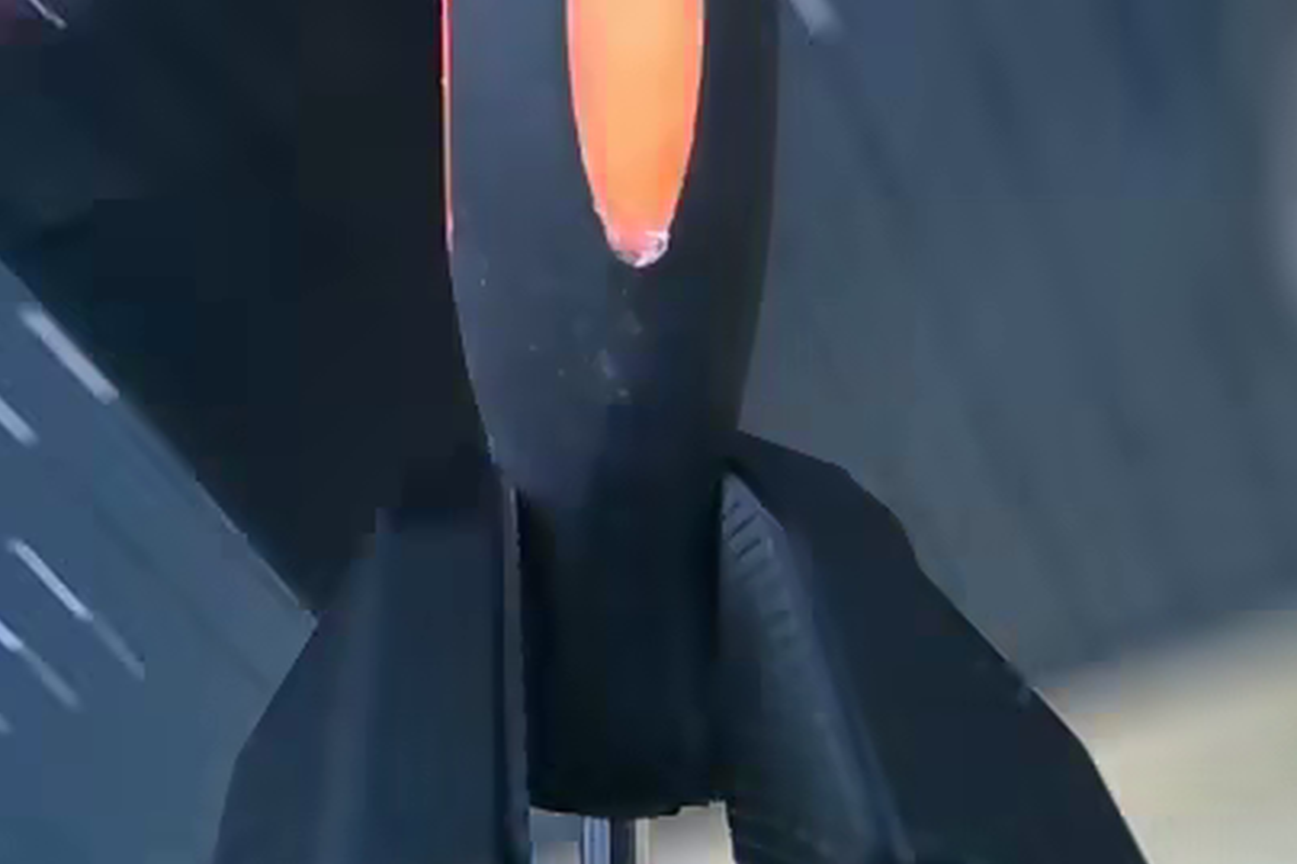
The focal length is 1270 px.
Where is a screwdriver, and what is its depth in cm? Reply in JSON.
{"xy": [611, 65], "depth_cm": 7.9}
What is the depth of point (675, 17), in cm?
8.0
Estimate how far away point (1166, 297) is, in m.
0.245
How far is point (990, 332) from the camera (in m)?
0.253
